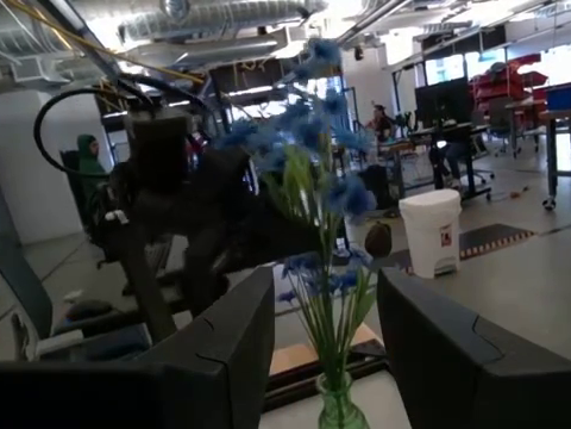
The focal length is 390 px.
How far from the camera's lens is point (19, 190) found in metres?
5.607

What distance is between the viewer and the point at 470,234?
11.882ft

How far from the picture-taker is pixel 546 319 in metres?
2.133

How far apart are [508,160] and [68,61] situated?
6.012 meters

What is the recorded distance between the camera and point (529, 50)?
193.81 inches

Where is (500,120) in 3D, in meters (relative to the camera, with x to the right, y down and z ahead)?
(2.762, -1.202, 4.889)

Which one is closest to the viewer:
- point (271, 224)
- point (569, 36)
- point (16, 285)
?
point (271, 224)

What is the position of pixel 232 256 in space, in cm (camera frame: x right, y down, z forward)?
(-4.8, 3.9, 35.4)

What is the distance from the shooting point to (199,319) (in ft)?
0.232

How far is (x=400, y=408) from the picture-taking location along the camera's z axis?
0.613 metres

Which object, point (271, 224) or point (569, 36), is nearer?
point (271, 224)

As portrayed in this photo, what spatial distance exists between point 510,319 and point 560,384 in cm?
257.9

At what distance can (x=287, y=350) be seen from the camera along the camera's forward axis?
834 millimetres

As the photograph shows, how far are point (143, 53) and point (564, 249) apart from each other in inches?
203.50

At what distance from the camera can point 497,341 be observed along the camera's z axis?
0.064 meters

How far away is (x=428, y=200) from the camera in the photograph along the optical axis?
2853 mm

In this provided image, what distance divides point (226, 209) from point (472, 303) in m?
2.503

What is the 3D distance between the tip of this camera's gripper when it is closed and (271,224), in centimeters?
26.3

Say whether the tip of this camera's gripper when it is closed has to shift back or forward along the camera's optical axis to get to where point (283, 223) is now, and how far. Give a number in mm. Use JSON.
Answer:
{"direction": "forward", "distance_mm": 263}

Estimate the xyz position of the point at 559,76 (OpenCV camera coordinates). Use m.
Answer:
(3.342, -1.675, 4.601)

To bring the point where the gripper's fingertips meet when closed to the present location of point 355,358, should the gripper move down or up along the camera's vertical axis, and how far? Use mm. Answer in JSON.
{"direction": "down", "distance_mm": 260}

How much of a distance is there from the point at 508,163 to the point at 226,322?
618.9 centimetres

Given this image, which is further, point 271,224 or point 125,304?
point 125,304

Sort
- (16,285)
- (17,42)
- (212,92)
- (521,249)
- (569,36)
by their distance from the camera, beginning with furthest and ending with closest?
(569,36) > (17,42) > (521,249) > (16,285) > (212,92)

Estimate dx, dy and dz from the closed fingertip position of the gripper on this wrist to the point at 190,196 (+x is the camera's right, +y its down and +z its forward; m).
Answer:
(-0.106, -0.037, 0.273)

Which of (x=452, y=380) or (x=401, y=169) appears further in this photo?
(x=401, y=169)

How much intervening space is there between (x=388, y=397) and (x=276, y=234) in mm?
436
